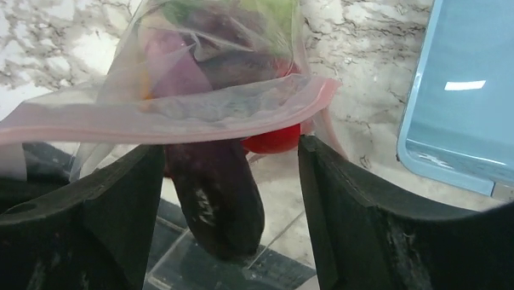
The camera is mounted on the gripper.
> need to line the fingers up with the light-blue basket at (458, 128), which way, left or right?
That's right.
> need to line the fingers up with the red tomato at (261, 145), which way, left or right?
That's right.
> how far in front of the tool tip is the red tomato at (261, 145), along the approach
I'd say 6.4 cm.
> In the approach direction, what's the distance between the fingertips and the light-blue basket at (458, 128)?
Roughly 9.4 cm ahead of the tips.
